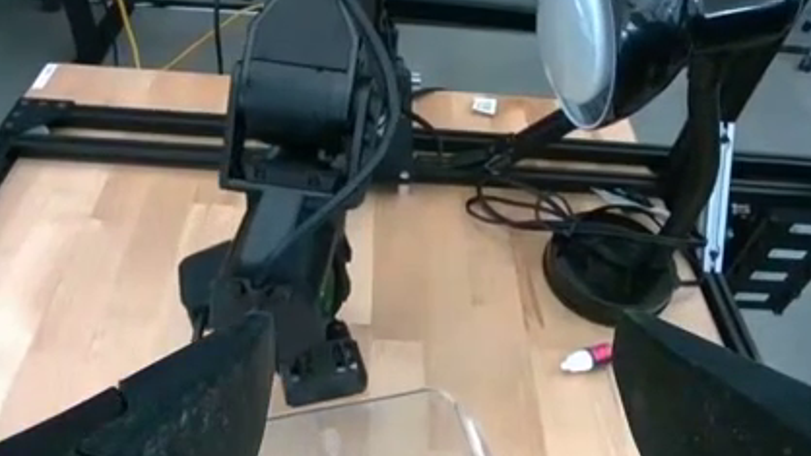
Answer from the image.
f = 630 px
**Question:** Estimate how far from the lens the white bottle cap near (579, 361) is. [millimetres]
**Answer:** 552 mm.

